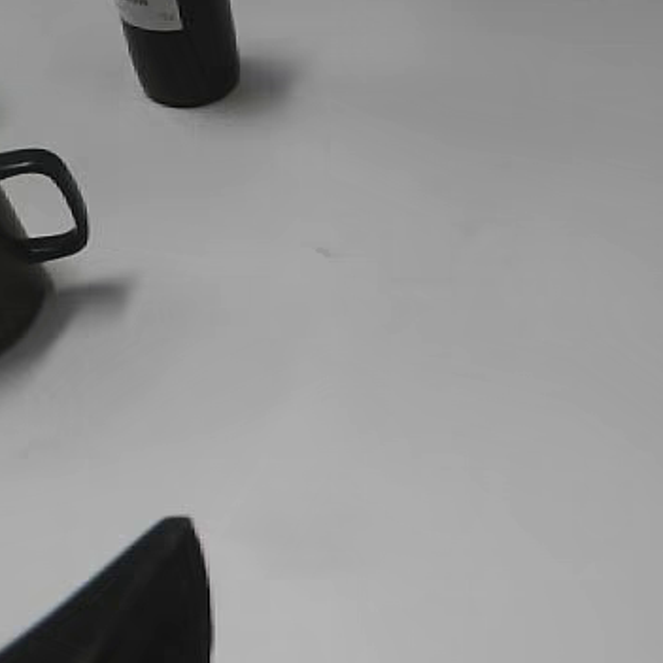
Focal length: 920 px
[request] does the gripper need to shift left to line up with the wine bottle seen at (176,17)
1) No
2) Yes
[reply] 2) Yes
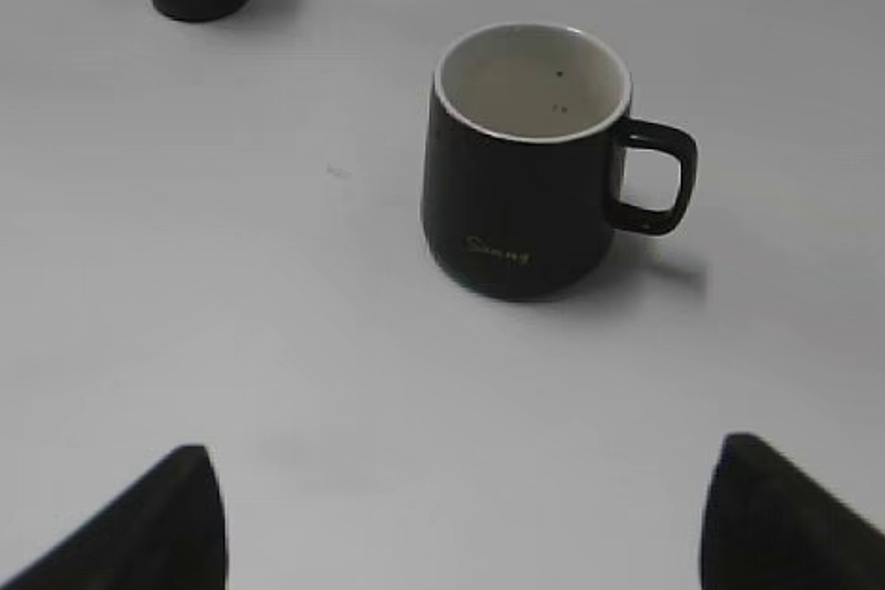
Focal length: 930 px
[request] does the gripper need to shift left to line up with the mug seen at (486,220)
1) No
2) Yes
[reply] 1) No
